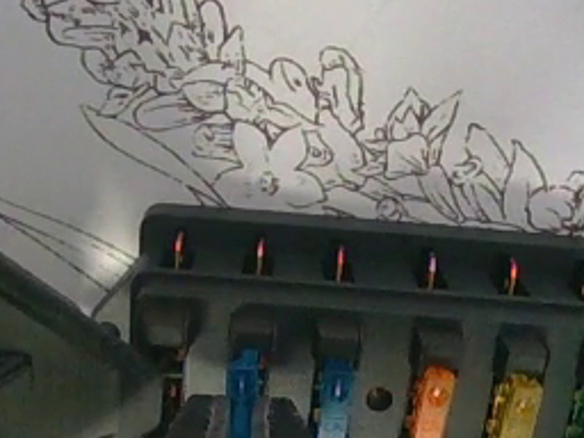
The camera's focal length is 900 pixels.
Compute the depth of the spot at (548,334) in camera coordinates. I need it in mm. Estimated at 159 millimeters.
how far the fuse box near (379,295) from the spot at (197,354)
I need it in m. Estimated: 0.034 meters.
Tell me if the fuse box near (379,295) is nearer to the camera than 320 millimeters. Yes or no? yes
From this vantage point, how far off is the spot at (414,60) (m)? Somewhere near 0.173 meters.
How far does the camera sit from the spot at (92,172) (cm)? It's roughly 17.8 centimeters from the lens.
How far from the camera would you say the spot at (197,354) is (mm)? I'd estimate 159 millimeters.
